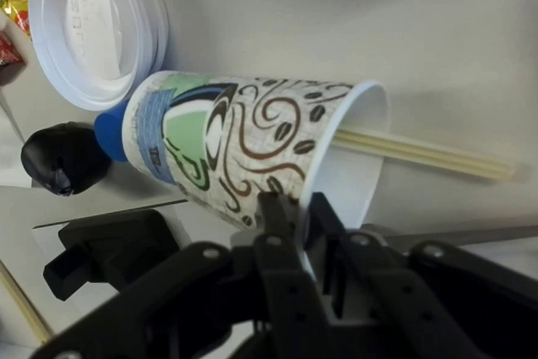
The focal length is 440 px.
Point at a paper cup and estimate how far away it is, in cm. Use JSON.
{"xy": [228, 135], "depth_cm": 18.0}
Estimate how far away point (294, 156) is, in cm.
15.9
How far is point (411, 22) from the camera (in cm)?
19.4
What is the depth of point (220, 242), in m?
0.324
